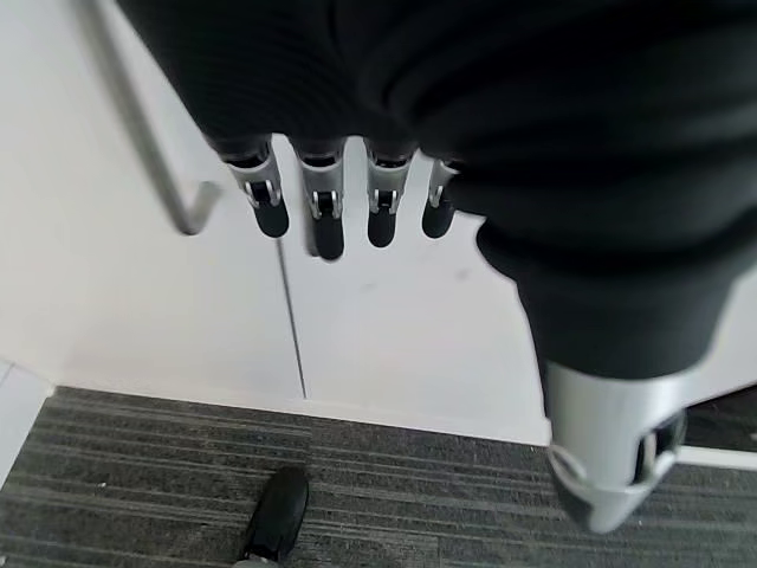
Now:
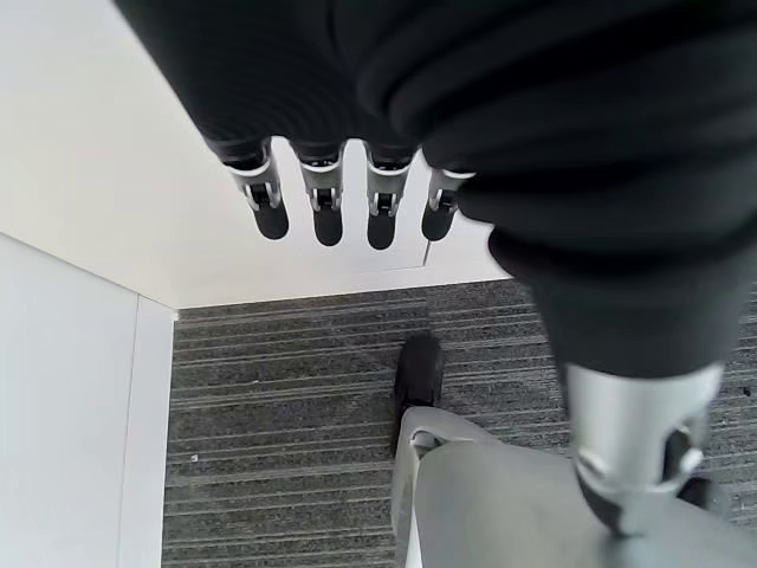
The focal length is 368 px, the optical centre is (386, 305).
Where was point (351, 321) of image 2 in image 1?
[229, 437]
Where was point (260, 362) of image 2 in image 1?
[116, 463]
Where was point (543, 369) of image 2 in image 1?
[405, 533]
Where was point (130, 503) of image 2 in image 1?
out of view
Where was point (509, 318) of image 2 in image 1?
[385, 468]
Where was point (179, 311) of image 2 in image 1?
[56, 387]
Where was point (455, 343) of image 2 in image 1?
[326, 485]
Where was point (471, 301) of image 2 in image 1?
[354, 441]
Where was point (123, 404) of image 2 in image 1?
out of view
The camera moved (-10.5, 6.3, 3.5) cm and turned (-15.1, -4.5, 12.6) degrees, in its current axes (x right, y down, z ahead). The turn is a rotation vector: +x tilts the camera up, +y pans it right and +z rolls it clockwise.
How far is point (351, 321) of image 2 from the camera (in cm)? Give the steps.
Match in image 1: (229, 437)
Lens distortion: small
Corrected for the turn = (229, 437) rotated by (15.1, 4.5, -12.6) degrees = (290, 358)
Disparity in x = 290 − 351 = -61 px
Pixels from centre = 290 − 386 = -96 px
Depth = (focal length × move right − pixels from centre × move ahead) ÷ disparity = (368 × (-10.5) − (-96) × 3.5) ÷ (-61) = (-3864 − (-336)) ÷ (-61) = -3528 ÷ (-61) = 57.8 cm
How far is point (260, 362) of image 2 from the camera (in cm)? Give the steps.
Match in image 1: (116, 463)
Lens distortion: small
Corrected for the turn = (116, 463) rotated by (15.1, 4.5, -12.6) degrees = (204, 397)
Disparity in x = 204 − 260 = -56 px
Pixels from centre = 204 − 386 = -182 px
Depth = (focal length × move right − pixels from centre × move ahead) ÷ disparity = (368 × (-10.5) − (-182) × 3.5) ÷ (-56) = (-3864 − (-637)) ÷ (-56) = -3227 ÷ (-56) = 57.6 cm
